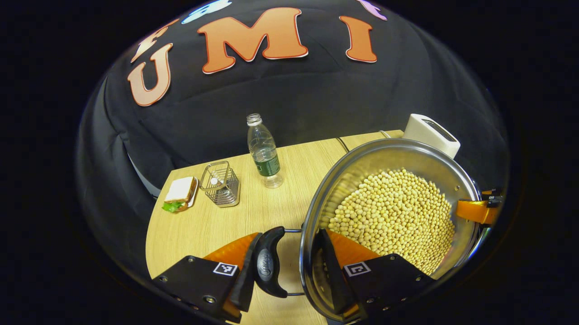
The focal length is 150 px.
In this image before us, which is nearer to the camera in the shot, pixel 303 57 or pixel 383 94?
pixel 303 57

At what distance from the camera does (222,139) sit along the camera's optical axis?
59.8cm

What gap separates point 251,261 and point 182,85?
2.157ft

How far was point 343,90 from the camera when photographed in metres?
0.48

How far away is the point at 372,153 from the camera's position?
167 millimetres

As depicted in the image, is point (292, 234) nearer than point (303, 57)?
Yes

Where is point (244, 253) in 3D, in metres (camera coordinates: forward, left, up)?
(0.092, 0.035, -0.079)

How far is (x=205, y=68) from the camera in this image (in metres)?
0.35

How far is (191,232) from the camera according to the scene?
305mm

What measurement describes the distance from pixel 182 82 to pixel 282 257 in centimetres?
73.0

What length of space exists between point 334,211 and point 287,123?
485mm

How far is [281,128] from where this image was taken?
0.59m

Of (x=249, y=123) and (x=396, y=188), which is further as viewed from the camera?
(x=249, y=123)

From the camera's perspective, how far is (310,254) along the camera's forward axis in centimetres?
9.7

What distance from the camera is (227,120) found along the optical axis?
531 mm

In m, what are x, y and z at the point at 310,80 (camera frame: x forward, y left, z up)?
(0.446, -0.081, 0.360)

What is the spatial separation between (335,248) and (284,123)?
0.55m
